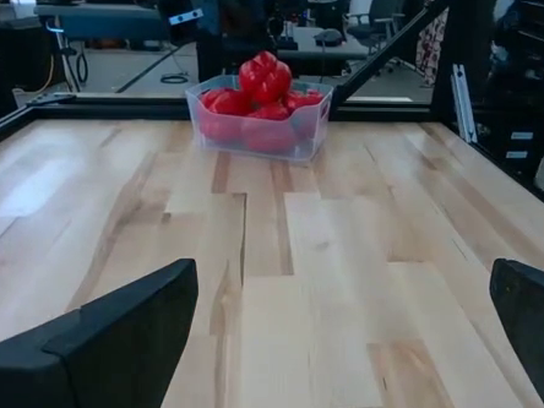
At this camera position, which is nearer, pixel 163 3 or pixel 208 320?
pixel 208 320

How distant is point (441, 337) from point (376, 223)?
0.520 feet

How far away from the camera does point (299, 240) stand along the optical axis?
15.49 inches

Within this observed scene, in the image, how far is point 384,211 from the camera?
17.48 inches

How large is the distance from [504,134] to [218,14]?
0.60 metres

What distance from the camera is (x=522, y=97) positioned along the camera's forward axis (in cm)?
72.6

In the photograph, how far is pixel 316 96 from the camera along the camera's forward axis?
597mm

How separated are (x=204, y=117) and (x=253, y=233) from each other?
0.25 m

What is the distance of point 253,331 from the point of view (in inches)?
11.52

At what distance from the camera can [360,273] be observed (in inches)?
13.70

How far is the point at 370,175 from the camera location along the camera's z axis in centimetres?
52.7

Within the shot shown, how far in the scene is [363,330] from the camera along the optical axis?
29.1 centimetres

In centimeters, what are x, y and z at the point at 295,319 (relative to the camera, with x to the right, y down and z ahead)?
(1.9, 8.8, 30.3)

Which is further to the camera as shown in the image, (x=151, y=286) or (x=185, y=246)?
(x=185, y=246)

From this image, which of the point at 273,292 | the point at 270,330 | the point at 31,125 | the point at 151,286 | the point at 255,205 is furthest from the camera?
the point at 31,125

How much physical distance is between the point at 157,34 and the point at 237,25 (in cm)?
57.8

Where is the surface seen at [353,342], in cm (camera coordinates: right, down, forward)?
(5.9, 10.0, 28.1)

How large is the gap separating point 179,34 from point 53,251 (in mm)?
316

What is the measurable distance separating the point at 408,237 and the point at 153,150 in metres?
0.39

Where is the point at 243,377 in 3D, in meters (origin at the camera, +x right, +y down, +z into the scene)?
(-0.018, 0.113, 0.259)

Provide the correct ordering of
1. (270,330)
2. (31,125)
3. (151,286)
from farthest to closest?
(31,125), (270,330), (151,286)

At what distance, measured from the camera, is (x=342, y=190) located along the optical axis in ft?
1.60

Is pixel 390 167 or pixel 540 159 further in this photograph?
pixel 540 159
